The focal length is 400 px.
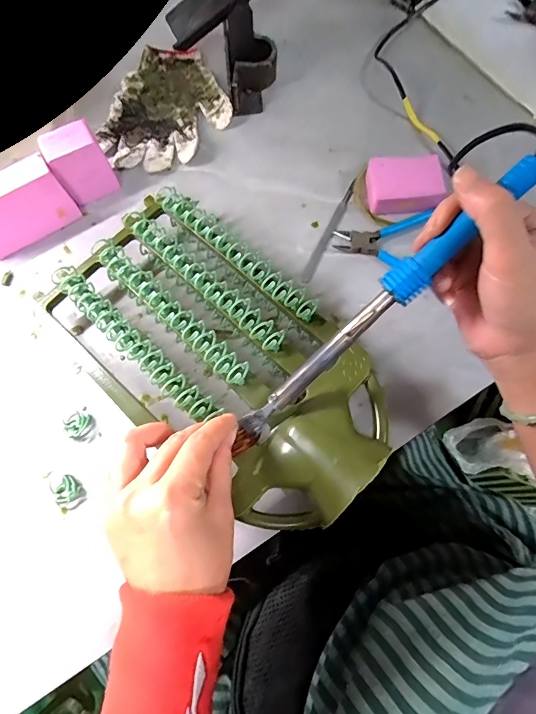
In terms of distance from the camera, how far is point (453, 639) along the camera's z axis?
281 millimetres

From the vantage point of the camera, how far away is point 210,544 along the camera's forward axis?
234 millimetres

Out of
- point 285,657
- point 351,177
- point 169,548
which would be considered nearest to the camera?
point 169,548

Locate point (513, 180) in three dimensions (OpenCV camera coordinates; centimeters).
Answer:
(14.5, -10.5, 23.5)

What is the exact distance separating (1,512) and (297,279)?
1.168ft

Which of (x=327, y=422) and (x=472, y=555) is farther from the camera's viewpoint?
(x=472, y=555)

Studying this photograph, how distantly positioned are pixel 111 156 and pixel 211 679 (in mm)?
521

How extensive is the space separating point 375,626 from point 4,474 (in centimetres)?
34.7

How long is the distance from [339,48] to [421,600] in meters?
0.640

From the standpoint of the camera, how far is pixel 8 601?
337 mm

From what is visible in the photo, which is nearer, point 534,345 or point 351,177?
point 534,345

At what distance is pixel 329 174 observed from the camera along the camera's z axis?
1.499 feet

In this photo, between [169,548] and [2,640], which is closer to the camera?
[169,548]

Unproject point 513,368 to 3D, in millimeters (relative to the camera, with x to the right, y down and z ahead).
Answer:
(170, 8, 274)

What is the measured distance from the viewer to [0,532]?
35.3 centimetres

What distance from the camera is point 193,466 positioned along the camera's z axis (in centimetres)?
24.1

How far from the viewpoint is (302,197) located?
17.81 inches

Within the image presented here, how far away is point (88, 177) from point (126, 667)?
0.443m

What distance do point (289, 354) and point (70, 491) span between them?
0.232 metres

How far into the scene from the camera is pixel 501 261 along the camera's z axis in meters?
0.239

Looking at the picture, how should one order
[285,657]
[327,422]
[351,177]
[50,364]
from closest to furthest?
1. [327,422]
2. [285,657]
3. [50,364]
4. [351,177]

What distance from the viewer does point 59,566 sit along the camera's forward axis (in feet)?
1.123

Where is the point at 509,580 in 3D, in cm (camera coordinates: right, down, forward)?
(18.6, 17.3, 30.5)
